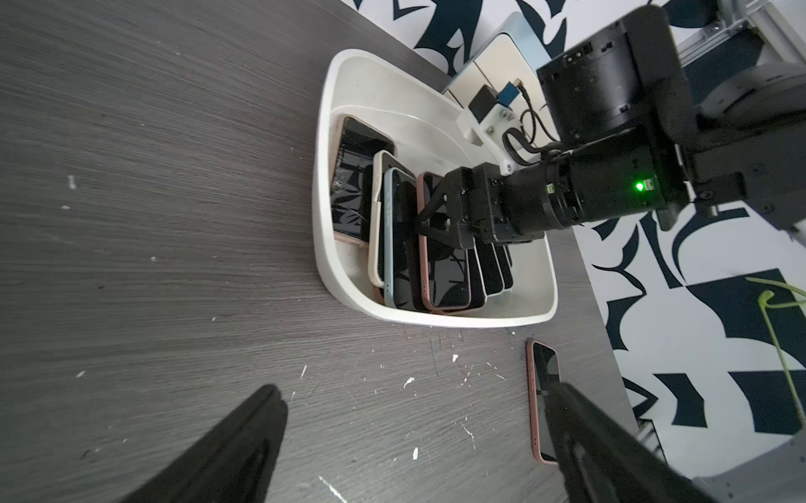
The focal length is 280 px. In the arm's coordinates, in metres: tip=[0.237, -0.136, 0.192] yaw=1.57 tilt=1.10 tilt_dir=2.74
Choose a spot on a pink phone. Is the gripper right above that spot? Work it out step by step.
Pink phone: at (443, 263)
Spot straight below the gripper: (272, 404)
Offset right in the picture ~ 0.144 m
Offset up in the picture ~ 0.135 m
Picture right, in the arm's axes = (cos(yaw), sin(yaw)) = (cos(1.57), sin(1.57)) = (0.001, 1.000)
Picture up, in the arm's axes = (-sin(yaw), cos(yaw)) = (-1.000, 0.001)
Move = offset right * picture right + offset up * picture up = 0.144 * (0.001, 1.000) + 0.135 * (-1.000, 0.001) = (-0.135, 0.144) m
Target = tip + move = (0.237, -0.136) + (-0.135, 0.144) = (0.102, 0.008) m
Length of the move = sqrt((-0.135)**2 + 0.144**2) = 0.197 m
Lined up (within 0.02 m)? 0.197 >= 0.02, so no
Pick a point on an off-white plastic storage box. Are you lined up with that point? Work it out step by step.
Off-white plastic storage box: at (370, 91)
Spot straight below the gripper: (272, 404)
Offset right in the picture ~ 0.032 m
Offset up in the picture ~ 0.322 m
Picture right, in the arm's axes = (cos(yaw), sin(yaw)) = (cos(1.57), sin(1.57)) = (0.001, 1.000)
Picture up, in the arm's axes = (-sin(yaw), cos(yaw)) = (-1.000, 0.001)
Move = offset right * picture right + offset up * picture up = 0.032 * (0.001, 1.000) + 0.322 * (-1.000, 0.001) = (-0.322, 0.032) m
Target = tip + move = (0.237, -0.136) + (-0.322, 0.032) = (-0.085, -0.104) m
Length of the move = sqrt((-0.322)**2 + 0.032**2) = 0.324 m
Lined up (within 0.02 m)? 0.324 >= 0.02, so no
